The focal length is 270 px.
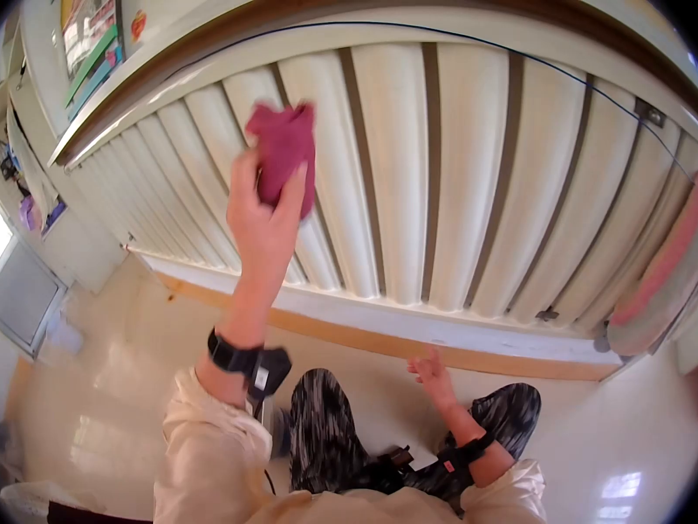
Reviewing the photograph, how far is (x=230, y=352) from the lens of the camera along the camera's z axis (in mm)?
254

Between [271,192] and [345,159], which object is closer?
[271,192]

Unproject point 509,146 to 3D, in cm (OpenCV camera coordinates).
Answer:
(17.6, -12.6, 23.6)

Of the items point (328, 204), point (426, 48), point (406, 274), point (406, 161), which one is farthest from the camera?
point (406, 274)

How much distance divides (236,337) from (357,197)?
0.238 metres

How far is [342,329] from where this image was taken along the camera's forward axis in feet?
2.741

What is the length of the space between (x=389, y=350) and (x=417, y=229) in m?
0.569

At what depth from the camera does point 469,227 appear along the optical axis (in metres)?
0.338

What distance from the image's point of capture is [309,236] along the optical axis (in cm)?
47.0

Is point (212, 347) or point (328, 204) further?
point (328, 204)

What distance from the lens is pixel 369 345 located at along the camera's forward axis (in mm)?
855

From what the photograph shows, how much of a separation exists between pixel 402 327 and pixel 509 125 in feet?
2.421

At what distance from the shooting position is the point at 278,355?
25.5 centimetres

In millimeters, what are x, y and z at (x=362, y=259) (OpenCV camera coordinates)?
(23, -4, 473)

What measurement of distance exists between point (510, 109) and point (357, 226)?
10.86 inches

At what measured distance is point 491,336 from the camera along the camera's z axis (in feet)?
2.262

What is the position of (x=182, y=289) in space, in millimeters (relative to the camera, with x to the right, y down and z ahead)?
(-983, 160, 1369)

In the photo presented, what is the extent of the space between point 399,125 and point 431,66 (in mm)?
79

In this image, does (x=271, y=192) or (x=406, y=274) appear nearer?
(x=271, y=192)

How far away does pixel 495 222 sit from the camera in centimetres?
32.1

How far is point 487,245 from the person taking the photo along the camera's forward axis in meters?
0.357

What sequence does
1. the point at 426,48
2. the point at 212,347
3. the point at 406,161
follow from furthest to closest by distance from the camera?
the point at 406,161 → the point at 212,347 → the point at 426,48

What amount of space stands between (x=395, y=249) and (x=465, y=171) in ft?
0.591
